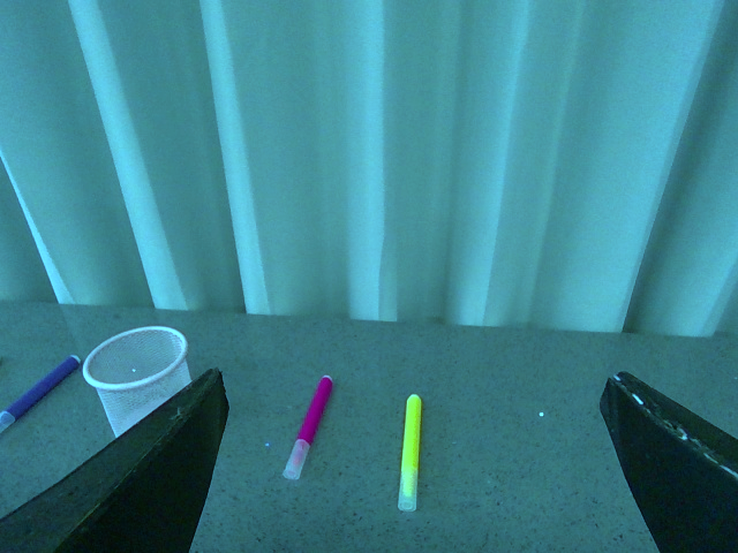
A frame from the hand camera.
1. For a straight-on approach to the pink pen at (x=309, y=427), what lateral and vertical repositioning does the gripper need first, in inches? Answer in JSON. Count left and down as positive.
{"left_in": 2.7, "down_in": 11.3}
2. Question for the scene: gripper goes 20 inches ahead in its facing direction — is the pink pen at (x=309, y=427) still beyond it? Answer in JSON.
{"value": false}
